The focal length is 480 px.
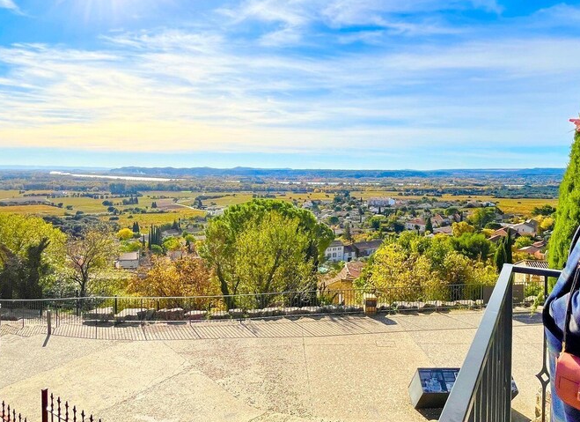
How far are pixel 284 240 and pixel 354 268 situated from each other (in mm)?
25206

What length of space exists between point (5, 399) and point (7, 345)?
327 centimetres

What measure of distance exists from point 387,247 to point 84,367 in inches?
535

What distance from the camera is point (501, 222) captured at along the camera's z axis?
69048 mm

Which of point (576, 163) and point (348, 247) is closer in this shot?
point (576, 163)

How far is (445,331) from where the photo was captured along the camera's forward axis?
10.6m

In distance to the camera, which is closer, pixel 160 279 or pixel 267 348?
pixel 267 348

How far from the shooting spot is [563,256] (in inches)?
395

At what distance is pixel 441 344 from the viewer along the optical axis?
980cm

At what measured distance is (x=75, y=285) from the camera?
78.4 ft

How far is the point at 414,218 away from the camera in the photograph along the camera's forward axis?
78.4 metres

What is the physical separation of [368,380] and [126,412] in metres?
3.87

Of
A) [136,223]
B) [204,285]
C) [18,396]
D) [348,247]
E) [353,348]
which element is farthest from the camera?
[136,223]

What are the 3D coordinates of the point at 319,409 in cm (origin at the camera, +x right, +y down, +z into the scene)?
(45, 297, 714)

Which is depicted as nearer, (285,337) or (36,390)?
(36,390)

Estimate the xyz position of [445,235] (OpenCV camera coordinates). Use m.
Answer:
(14.01, 2.23, 42.18)

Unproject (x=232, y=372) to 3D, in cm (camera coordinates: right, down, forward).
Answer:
(-102, 289, 860)

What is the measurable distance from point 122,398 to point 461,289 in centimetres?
1138

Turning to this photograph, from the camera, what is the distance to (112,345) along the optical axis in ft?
33.8

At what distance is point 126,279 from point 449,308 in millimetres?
18285

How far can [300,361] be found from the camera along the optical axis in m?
8.98

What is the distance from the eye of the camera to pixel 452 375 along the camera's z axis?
23.7 feet

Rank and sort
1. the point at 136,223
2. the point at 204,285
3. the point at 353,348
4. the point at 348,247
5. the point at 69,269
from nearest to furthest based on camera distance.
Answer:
the point at 353,348 → the point at 204,285 → the point at 69,269 → the point at 348,247 → the point at 136,223
